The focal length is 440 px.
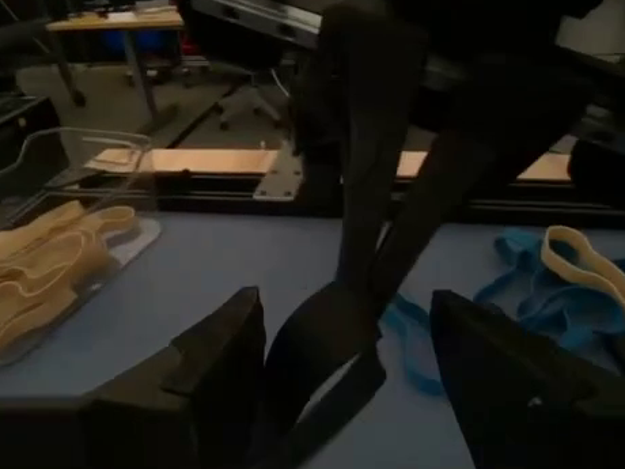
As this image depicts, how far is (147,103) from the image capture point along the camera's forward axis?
3106 mm

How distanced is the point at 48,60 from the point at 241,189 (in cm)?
390.9

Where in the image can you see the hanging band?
[351, 282]

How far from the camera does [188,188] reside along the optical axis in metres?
0.56

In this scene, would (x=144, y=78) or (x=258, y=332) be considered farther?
(x=144, y=78)

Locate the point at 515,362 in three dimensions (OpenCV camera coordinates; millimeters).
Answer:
(33, 21, 70)

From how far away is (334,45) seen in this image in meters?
0.12

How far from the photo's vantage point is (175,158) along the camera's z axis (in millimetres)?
637

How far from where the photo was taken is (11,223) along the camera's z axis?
494 mm

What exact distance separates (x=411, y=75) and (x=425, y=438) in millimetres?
248

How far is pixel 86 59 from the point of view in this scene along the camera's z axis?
11.786ft

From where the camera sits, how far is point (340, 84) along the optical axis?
0.13 metres

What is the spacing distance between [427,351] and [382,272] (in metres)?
0.25

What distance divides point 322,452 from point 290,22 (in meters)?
0.25

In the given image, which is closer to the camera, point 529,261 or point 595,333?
point 595,333

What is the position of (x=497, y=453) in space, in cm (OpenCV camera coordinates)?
(3.3, 3.8, 7.6)

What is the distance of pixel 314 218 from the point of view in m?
0.51

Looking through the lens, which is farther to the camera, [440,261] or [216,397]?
[440,261]
